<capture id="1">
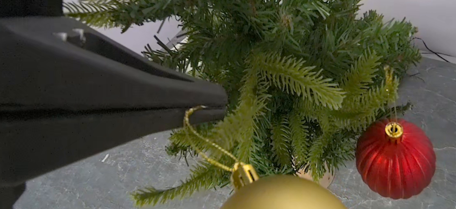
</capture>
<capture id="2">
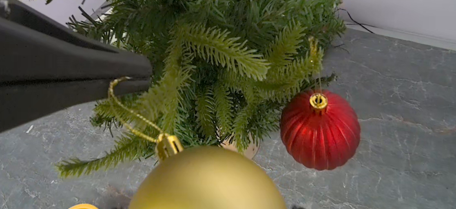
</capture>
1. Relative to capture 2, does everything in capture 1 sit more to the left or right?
right
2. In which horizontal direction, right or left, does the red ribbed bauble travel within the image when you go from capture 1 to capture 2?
left
